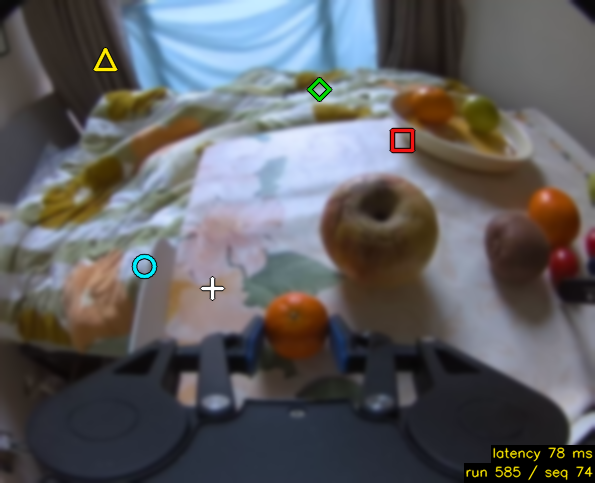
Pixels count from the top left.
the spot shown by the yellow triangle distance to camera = 80 centimeters
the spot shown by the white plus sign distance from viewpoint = 19 centimeters
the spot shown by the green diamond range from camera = 90 centimeters
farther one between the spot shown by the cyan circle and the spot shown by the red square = The spot shown by the cyan circle
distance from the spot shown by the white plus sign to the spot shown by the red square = 26 centimeters
